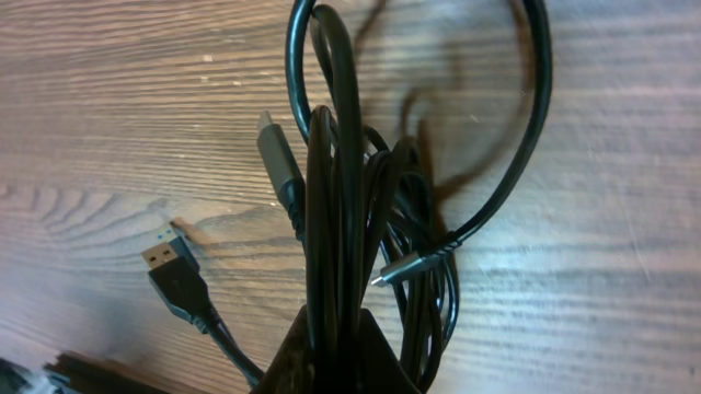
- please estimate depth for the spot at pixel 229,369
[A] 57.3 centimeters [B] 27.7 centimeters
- B
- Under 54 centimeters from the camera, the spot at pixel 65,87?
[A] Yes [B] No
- A
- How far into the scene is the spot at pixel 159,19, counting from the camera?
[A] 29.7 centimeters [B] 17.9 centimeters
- B
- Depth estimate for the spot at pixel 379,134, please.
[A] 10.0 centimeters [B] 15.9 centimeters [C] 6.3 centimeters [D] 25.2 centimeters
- B
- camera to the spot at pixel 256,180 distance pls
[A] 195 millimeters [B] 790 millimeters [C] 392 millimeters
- A
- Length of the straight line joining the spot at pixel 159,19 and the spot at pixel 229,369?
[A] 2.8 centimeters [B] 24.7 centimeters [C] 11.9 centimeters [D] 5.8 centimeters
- B
